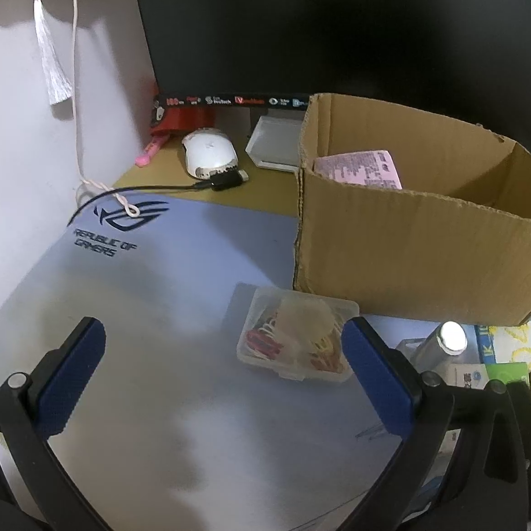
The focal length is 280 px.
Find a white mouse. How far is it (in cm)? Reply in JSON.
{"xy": [208, 148], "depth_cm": 32.6}
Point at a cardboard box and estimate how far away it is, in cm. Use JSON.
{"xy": [400, 242], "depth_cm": 12.3}
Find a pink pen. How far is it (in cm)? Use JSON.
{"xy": [158, 142], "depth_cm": 41.3}
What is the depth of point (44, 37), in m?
0.200
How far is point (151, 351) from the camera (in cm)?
17.8
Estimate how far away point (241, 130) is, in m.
0.436
